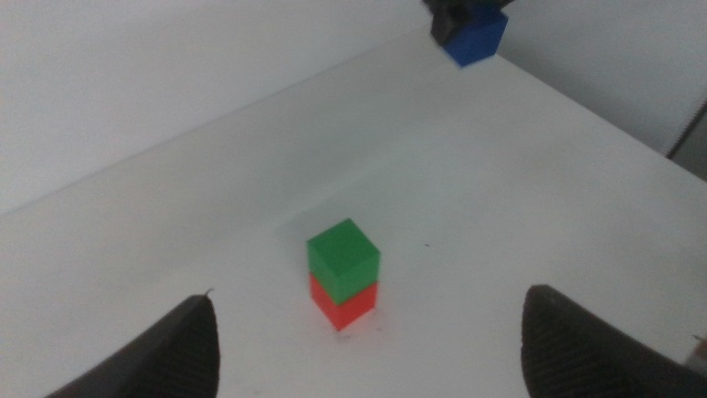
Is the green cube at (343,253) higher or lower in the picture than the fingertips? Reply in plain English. The green cube at (343,253) is higher in the picture.
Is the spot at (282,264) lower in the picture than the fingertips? No.
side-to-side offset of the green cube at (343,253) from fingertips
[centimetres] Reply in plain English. To line the gripper up with the green cube at (343,253), it needs to move 1.3 cm to the left.
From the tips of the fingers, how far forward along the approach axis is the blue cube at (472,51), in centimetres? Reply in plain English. Only counting the approach direction, the blue cube at (472,51) is forward of the fingertip plane by 43.3 cm.
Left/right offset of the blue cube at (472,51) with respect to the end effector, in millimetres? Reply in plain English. Laterally, the blue cube at (472,51) lies away from the gripper tips by 118 mm to the right.
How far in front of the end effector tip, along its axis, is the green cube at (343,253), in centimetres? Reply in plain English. The forward offset of the green cube at (343,253) from the gripper's fingertips along the tool axis is 30.6 cm.
